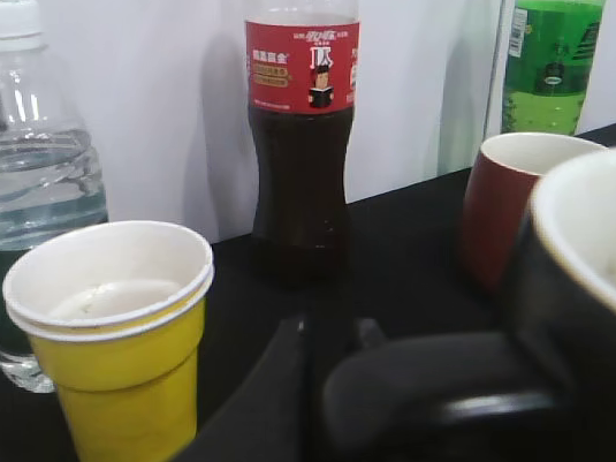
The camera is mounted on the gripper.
Please report the distance between the lens and the surface at (123, 8).
The camera is 0.313 m from the surface at (123, 8).
Calculate the distance from the surface at (270, 197) to the surface at (71, 195).
Estimated: 0.118 m.
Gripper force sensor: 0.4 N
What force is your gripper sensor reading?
My gripper force sensor reads 0.4 N.
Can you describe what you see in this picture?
Several cups and three drink bottles, one clear, one dark with a red label and one green, stand on a black surface in front of a pale wall, with a blurry dark gripper part close to the camera.
what is distance of the surface at (71, 195) to the camera
Around 0.247 m.
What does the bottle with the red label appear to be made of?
Clear plastic.
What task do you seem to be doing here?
I seem to be handling cups on a table with drink bottles, perhaps to serve or pour a drink.
So which is further, the yellow paper cup at (114, 343) or the surface at (162, 116)?
The surface at (162, 116) is the more distant one.
